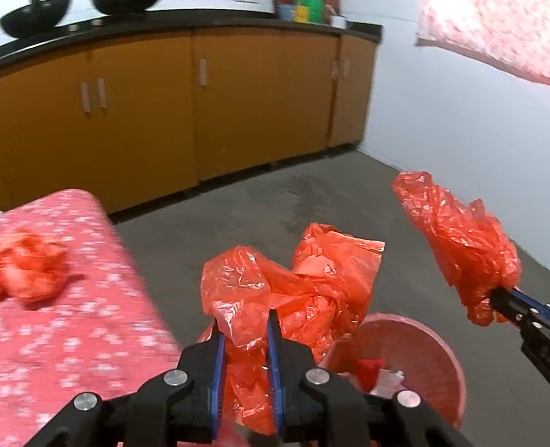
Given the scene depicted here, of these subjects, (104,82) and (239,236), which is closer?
(104,82)

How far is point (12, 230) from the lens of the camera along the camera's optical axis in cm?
26.6

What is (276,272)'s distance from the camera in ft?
0.399

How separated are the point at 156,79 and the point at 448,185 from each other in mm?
1546

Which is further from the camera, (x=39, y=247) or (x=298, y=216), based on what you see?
(x=298, y=216)

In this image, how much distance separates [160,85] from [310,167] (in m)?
0.924

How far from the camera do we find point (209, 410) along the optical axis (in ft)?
0.200

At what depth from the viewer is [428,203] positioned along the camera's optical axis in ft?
0.678

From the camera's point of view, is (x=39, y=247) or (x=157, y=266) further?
(x=157, y=266)

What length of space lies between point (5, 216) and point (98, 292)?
0.244 metres

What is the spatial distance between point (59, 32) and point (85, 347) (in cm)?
124.9

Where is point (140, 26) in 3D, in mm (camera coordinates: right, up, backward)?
(-426, 672, -755)

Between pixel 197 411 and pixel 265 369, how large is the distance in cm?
4.7

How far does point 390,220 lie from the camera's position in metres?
1.254

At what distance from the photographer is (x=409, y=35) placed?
1.312 metres

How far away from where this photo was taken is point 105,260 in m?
0.251

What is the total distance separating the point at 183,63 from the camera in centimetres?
93.1

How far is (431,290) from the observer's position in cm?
93.0

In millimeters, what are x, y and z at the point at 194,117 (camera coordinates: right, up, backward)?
(-304, 420, -1076)

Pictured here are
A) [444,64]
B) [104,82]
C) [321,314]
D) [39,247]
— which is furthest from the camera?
[444,64]

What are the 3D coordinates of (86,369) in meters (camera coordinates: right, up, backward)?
(-0.131, -0.101, -0.157)

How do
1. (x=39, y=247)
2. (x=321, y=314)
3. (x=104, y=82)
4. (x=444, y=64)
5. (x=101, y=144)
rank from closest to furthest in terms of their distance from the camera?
1. (x=321, y=314)
2. (x=39, y=247)
3. (x=104, y=82)
4. (x=101, y=144)
5. (x=444, y=64)

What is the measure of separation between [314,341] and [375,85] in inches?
73.62
